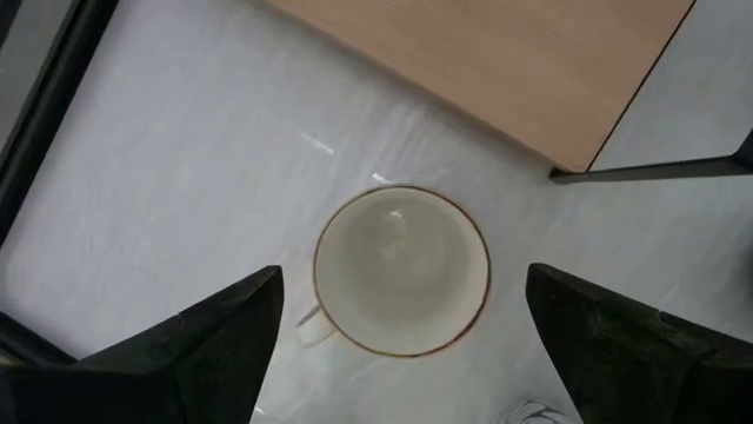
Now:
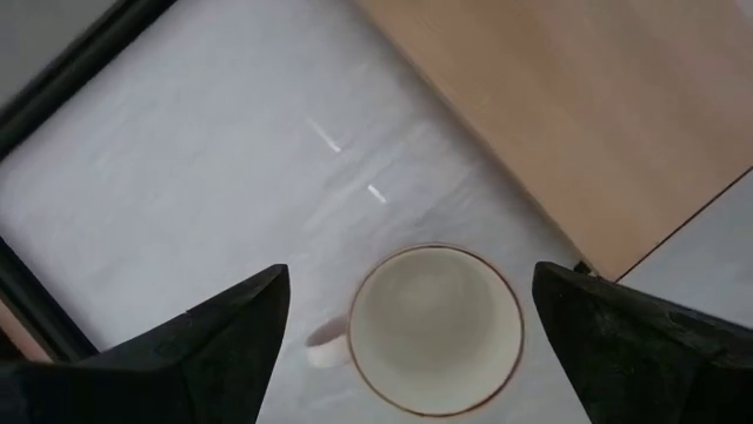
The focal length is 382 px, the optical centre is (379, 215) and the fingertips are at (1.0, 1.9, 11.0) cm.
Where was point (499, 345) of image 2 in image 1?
[471, 281]
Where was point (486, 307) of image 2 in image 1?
[458, 250]
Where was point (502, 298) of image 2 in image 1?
[469, 237]
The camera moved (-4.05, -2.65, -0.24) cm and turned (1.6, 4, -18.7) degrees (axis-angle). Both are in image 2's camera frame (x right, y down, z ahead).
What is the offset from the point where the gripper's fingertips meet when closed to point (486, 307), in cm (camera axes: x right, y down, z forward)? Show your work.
Match in image 1: (458, 250)
Lens distortion: small
With the camera's turn undone = (458, 250) rotated by (-1.6, -4, 18.7) degrees = (414, 279)
Disparity in x = 414 - 486 = -72 px
Pixels from centre = 414 - 379 = 35 px
Depth = (focal length × move right - pixels from centre × move ahead) / disparity = (382 × (-4.05) - 35 × (-0.24)) / (-72) = (-1547.1 - (-8.4)) / (-72) = -1538.7 / (-72) = 21.4 cm
Right of the camera = (x - centre x) × depth / focal length = (486 - 379) × 21.4 / 382 = 6.0 cm
Down from the camera = (y - centre y) × depth / focal length = (307 - 215) × 21.4 / 382 = 5.2 cm
Offset = (right, down, depth) - fingertips = (6.0, 5.2, 21.4) - (1.0, 1.9, 11.0) = (5.0, 3.3, 10.4) cm
Between the fingers? no
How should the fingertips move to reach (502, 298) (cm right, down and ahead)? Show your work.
Match in image 1: (469, 237)
Lens distortion: small
With the camera's turn undone = (469, 237) rotated by (-1.6, -4, 18.7) degrees = (429, 270)
Disparity in x = 429 - 502 = -73 px
Pixels from centre = 429 - 379 = 50 px
Depth = (focal length × move right - pixels from centre × move ahead) / disparity = (382 × (-4.05) - 50 × (-0.24)) / (-73) = (-1547.1 - (-12)) / (-73) = -1535.1 / (-73) = 21.0 cm
Right of the camera = (x - centre x) × depth / focal length = (502 - 379) × 21.0 / 382 = 6.8 cm
Down from the camera = (y - centre y) × depth / focal length = (298 - 215) × 21.0 / 382 = 4.6 cm
Offset = (right, down, depth) - fingertips = (6.8, 4.6, 21.0) - (1.0, 1.9, 11.0) = (5.8, 2.7, 10.0) cm
Between the fingers? no
